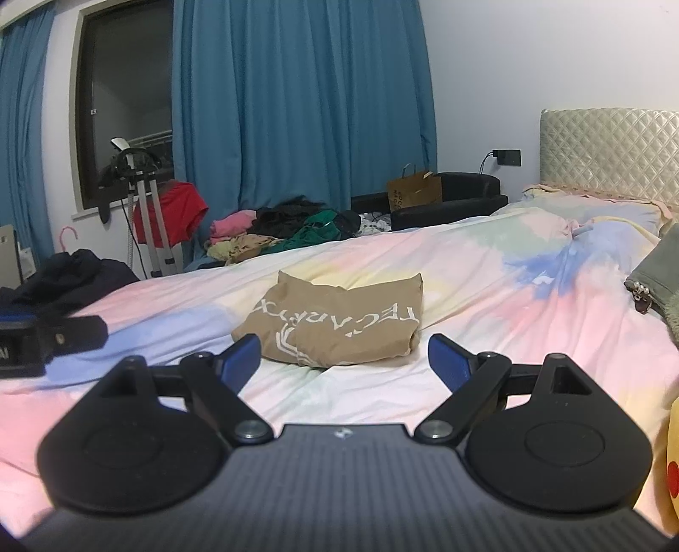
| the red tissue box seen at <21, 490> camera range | red tissue box not found |
| depth at the spot at <298, 153> | 166 cm |
